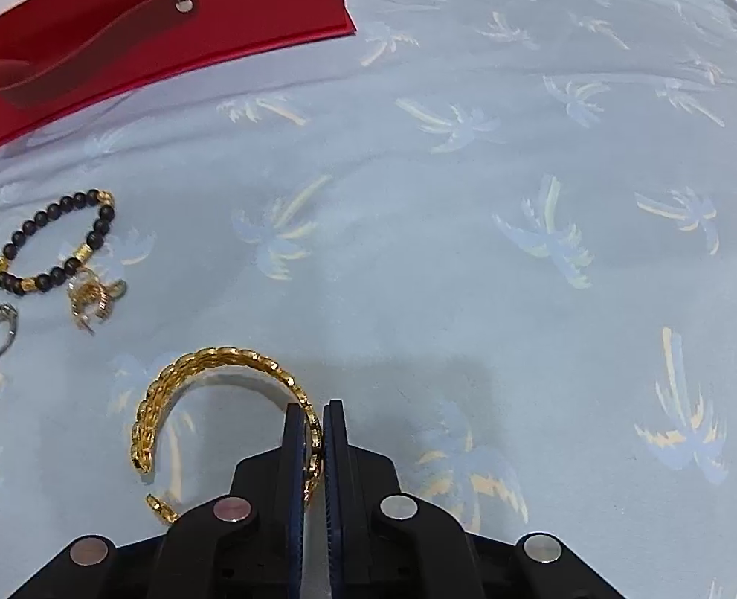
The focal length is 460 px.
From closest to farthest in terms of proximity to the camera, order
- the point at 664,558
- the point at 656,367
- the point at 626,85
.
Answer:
the point at 664,558 → the point at 656,367 → the point at 626,85

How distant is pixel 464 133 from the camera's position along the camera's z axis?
0.206 m

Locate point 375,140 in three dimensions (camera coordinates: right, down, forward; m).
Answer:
(0.004, -0.073, 0.205)

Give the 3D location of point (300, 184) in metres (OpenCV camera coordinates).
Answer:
(-0.029, -0.049, 0.191)

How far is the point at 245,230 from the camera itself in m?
0.179

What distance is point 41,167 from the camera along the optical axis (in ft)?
0.714

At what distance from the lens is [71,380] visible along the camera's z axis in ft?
0.478

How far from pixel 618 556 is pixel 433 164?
167 millimetres

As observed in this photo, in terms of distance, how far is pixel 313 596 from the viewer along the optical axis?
0.109 m

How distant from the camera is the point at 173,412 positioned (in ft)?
0.458

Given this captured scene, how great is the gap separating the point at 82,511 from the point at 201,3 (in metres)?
0.265

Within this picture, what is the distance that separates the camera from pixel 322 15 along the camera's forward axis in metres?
0.251

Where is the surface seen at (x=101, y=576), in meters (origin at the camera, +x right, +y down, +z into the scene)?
(-0.042, 0.045, 0.055)

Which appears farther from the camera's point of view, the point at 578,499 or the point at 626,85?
the point at 626,85

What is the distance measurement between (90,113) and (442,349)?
0.263 metres

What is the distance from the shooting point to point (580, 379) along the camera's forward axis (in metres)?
0.141

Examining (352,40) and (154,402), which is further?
(352,40)

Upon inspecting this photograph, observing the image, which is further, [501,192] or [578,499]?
[501,192]

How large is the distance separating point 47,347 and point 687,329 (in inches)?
9.98

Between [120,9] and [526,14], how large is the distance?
10.95 inches

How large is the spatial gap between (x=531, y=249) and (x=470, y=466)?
85mm

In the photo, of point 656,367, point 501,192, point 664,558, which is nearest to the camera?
point 664,558

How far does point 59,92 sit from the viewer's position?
20.6cm
